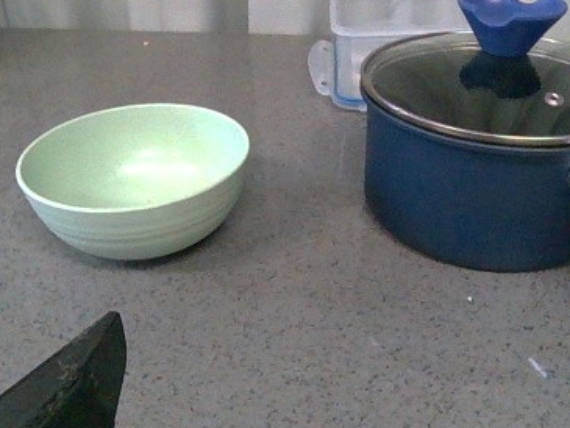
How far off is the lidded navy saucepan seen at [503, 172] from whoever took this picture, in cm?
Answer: 31.1 cm.
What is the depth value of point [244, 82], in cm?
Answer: Point [244, 82] sits about 61.1 cm away.
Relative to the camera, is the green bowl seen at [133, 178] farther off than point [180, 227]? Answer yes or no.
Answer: Yes.
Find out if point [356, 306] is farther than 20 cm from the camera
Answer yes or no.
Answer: Yes.
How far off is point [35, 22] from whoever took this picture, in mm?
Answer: That's 776 mm.
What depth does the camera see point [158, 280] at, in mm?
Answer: It's 358 mm away.
